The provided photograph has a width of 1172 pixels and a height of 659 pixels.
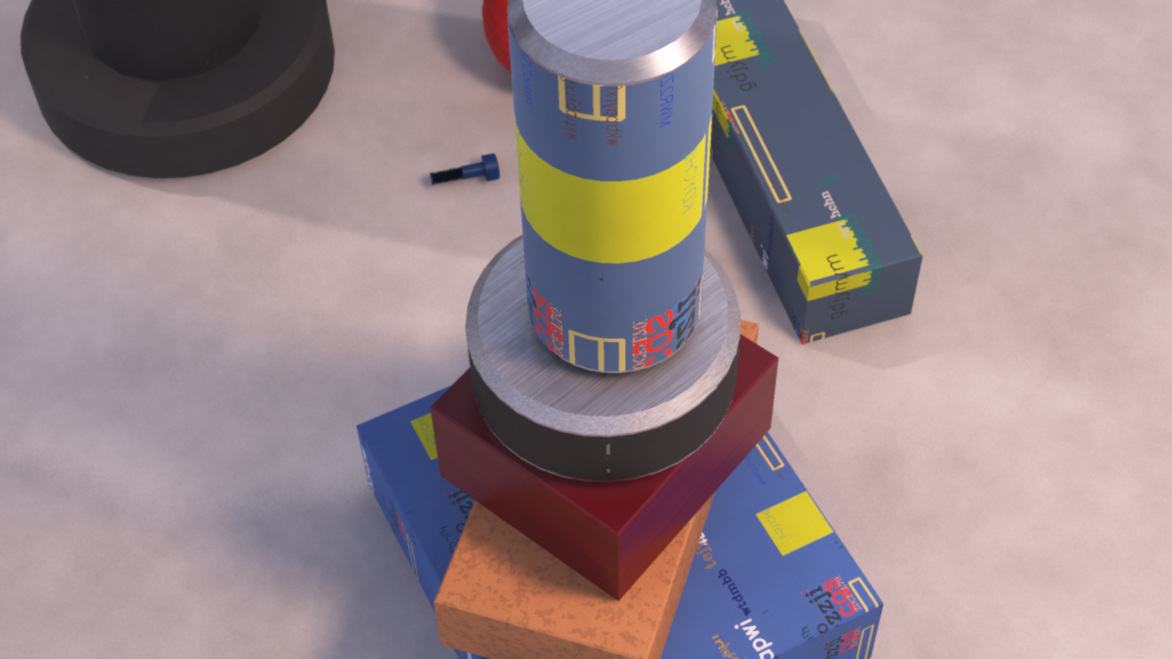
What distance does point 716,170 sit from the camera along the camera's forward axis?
826 millimetres

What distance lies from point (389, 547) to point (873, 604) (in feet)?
0.604

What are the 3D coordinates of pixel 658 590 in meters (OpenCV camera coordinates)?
(0.023, 0.085, 0.624)

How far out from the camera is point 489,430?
608 mm

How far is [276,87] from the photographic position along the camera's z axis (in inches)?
32.01

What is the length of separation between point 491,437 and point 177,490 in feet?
0.604

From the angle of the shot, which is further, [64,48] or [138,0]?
[64,48]

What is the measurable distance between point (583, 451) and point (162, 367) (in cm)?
25.7

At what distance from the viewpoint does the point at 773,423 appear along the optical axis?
0.750 metres

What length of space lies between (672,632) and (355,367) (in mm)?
191

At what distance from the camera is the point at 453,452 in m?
0.627

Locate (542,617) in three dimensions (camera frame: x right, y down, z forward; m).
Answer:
(-0.014, 0.093, 0.619)

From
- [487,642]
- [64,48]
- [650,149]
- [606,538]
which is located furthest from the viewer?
[64,48]

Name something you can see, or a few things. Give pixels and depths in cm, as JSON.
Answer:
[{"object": "can", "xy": [613, 172], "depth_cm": 49.8}, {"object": "bolt", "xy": [470, 171], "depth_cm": 81.7}]

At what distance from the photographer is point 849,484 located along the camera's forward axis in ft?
2.407

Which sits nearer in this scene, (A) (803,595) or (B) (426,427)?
(A) (803,595)

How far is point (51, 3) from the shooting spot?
84.2cm

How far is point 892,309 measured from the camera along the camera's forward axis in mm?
772
